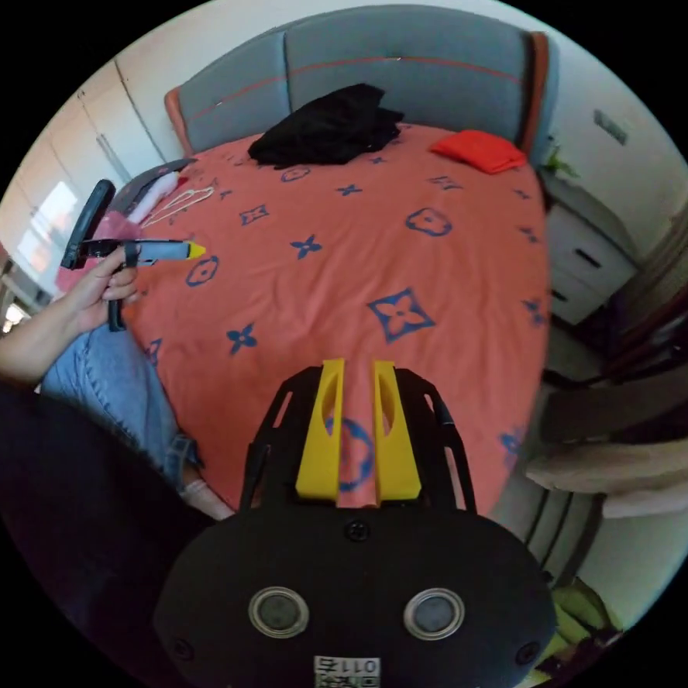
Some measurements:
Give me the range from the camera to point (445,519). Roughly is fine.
about 4 centimeters
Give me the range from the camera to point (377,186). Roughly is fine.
about 23 centimeters
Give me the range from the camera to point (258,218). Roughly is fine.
about 23 centimeters
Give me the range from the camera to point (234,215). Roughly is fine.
about 24 centimeters
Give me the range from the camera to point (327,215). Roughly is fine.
about 21 centimeters
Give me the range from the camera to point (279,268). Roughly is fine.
about 19 centimeters
